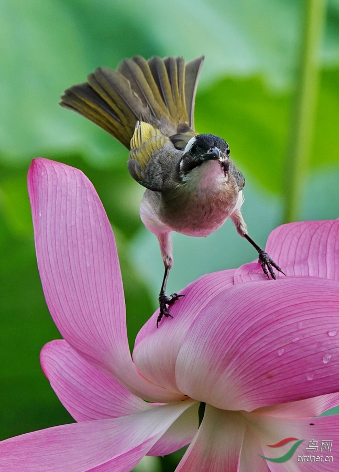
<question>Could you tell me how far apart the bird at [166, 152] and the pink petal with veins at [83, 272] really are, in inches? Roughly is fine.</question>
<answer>About 5 in</answer>
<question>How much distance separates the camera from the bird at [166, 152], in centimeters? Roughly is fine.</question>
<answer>About 52 cm</answer>
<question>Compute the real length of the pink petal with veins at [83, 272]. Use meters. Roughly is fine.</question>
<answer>About 0.12 m</answer>
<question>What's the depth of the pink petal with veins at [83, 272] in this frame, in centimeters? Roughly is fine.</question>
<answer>About 41 cm</answer>
